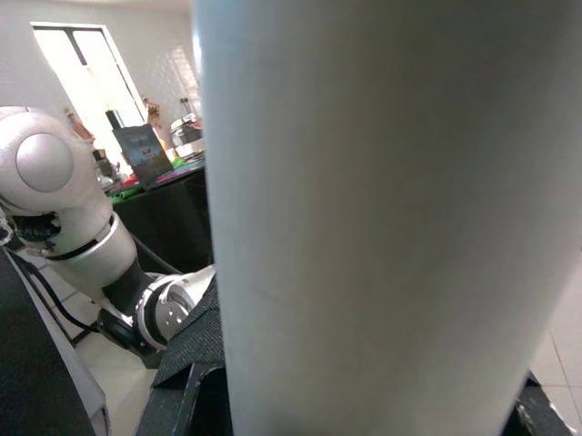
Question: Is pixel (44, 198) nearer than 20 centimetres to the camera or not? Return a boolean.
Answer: False

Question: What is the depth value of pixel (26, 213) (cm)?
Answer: 26.1 centimetres

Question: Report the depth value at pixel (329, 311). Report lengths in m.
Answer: 0.051 metres

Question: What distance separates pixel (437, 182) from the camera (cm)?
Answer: 4.2 centimetres

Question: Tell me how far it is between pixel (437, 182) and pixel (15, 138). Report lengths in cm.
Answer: 28.4 centimetres

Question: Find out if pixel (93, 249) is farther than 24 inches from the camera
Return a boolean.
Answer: False

